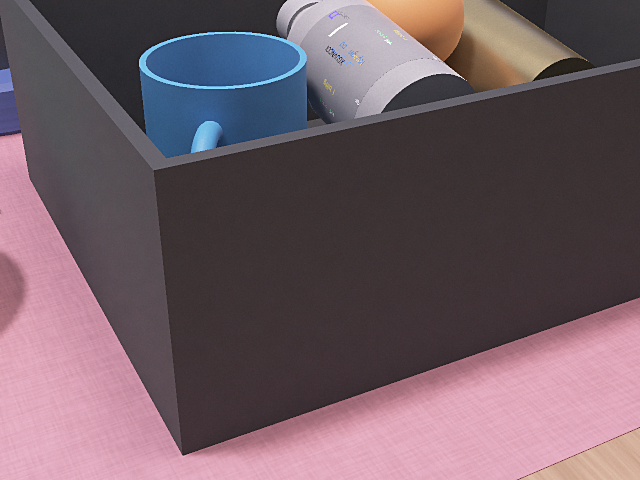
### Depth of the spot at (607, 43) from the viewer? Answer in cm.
62.0 centimetres.

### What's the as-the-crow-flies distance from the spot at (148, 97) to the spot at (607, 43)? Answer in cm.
34.8 centimetres.

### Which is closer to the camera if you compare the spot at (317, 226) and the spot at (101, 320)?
The spot at (317, 226).

